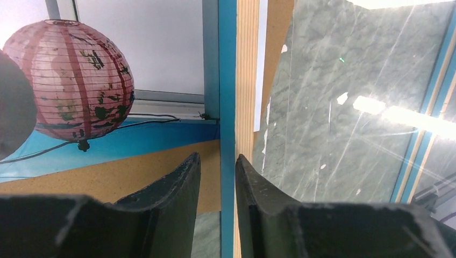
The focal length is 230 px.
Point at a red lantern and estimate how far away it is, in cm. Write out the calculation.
Pixel: (71, 62)
Edges: (50, 20), (97, 137)
Size in the image = √((97 - 50)² + (137 - 20)²) = 126 px
True size ≈ 6.0 cm
Depth = focal length × true size / size in the image = 230 × 6.0 / 126 = 11.0 cm
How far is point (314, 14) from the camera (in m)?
0.18
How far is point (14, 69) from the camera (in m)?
0.10
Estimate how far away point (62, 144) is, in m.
0.12
